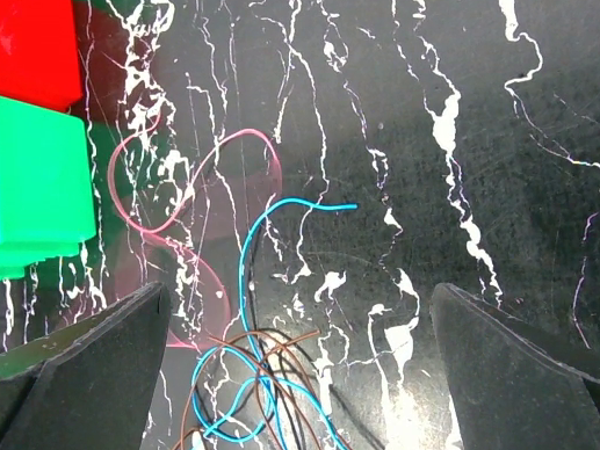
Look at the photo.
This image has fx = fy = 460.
Is the distance from the camera to the spot at pixel (363, 63) smaller than the distance from the camera to the spot at pixel (474, 310)? (Y/N)
Answer:
N
How much distance lies between the spot at pixel (179, 367) and the spot at pixel (521, 65), point to point?
Answer:
approx. 26.8 centimeters
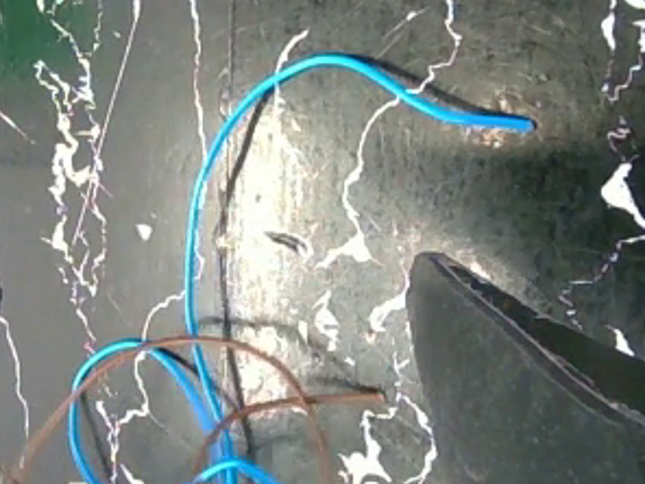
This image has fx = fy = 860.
Is the distance from the camera to the spot at pixel (266, 443) smaller than the distance from the camera to the spot at pixel (524, 419)? (Y/N)
Answer:
N
How much distance lies between the spot at pixel (266, 443) and the spot at pixel (524, 419), point to point?
Answer:
approx. 13.0 centimeters
